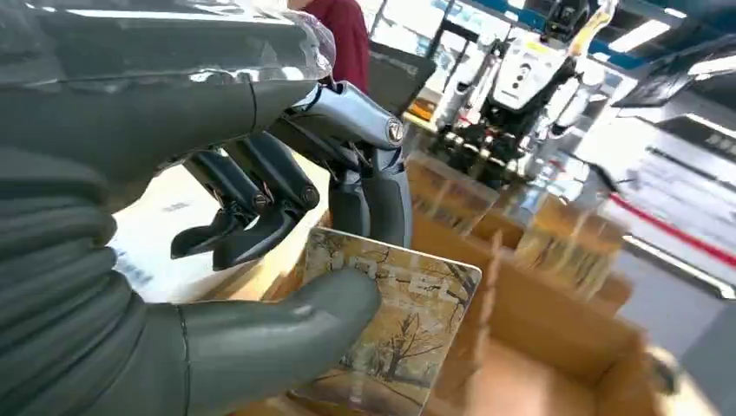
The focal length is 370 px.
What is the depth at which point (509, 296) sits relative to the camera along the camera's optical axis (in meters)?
0.216

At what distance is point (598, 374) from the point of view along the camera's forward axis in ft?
0.724

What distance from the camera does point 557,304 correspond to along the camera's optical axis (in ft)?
0.690

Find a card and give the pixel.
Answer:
(394, 321)

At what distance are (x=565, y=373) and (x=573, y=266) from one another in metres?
0.069

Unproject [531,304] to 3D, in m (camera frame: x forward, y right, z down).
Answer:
(0.215, 0.091, 0.055)

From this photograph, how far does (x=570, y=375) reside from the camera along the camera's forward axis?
0.226 m

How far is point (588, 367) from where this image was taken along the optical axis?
22.1 cm

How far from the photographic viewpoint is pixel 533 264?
0.722ft

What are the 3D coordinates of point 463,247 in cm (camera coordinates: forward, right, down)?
(21.1, 5.1, 2.1)

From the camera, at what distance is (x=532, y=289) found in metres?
0.211

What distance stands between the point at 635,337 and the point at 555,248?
6.5 centimetres

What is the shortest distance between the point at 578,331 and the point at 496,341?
47 millimetres

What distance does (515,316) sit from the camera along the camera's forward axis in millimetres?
220
